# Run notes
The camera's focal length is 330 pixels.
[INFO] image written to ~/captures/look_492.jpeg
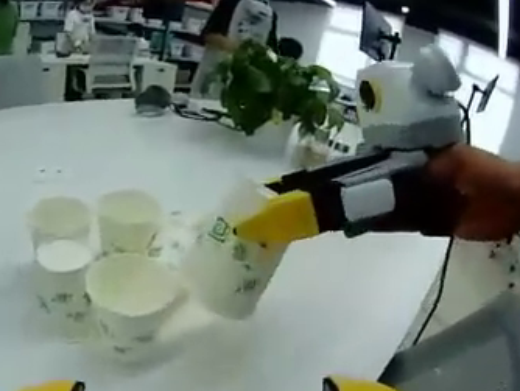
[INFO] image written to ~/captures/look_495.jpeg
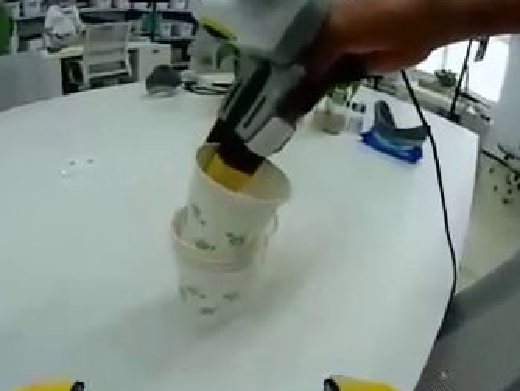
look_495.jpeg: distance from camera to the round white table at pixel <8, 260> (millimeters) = 301
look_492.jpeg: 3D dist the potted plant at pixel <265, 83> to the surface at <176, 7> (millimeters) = 3858
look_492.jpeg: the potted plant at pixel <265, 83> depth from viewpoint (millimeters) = 804
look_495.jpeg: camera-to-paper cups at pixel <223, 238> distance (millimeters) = 246
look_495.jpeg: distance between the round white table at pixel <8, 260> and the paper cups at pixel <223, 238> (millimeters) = 278
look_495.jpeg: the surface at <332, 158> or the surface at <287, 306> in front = surface at <287, 306>
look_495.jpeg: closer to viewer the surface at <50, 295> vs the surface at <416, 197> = surface at <50, 295>
